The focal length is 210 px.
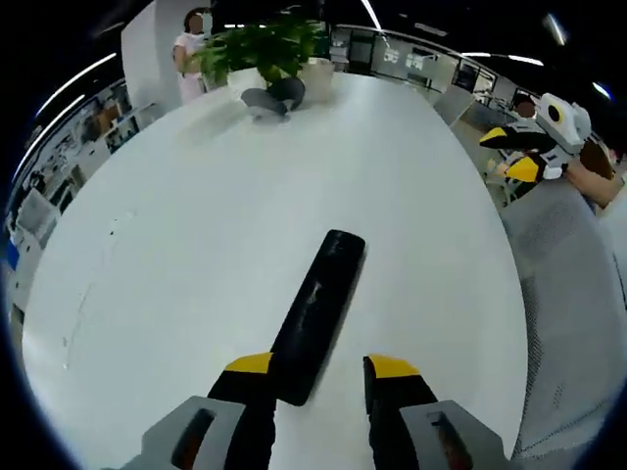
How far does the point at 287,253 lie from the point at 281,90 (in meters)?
0.45

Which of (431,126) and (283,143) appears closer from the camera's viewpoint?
(283,143)

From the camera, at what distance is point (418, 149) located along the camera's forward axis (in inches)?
13.67

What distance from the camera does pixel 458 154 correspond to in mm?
367

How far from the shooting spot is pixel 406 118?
45.7 cm

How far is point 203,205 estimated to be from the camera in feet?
0.76

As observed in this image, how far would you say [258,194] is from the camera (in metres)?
0.24

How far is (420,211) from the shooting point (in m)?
0.24

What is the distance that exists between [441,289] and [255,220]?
211 mm

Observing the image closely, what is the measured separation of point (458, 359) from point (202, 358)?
0.23 metres

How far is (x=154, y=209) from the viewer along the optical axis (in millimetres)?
226

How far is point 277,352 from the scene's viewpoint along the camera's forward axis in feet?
0.45

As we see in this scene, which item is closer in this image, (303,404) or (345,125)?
(303,404)

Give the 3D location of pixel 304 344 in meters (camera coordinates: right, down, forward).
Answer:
(-0.014, 0.067, 0.139)

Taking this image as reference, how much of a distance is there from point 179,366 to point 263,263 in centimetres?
12.8

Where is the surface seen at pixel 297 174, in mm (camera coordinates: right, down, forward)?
(-37, -104, 268)

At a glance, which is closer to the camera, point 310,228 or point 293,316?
point 293,316

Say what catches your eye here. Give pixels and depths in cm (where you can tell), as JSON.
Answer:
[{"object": "slim black remote control", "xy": [318, 313], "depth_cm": 15.3}, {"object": "large white oval table", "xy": [196, 245], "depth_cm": 19.6}, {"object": "leafy green potted plant", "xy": [269, 49]}]
